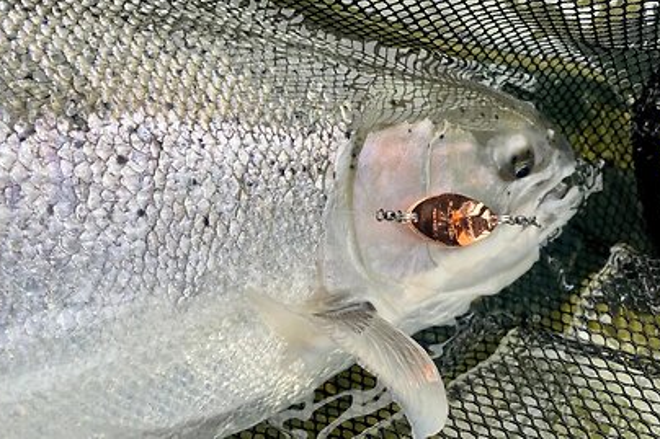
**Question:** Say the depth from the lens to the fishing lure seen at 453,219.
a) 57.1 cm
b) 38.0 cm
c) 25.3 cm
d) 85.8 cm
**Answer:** d

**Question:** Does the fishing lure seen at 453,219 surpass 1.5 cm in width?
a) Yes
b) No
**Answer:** a

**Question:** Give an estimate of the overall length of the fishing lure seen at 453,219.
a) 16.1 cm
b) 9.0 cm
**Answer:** b

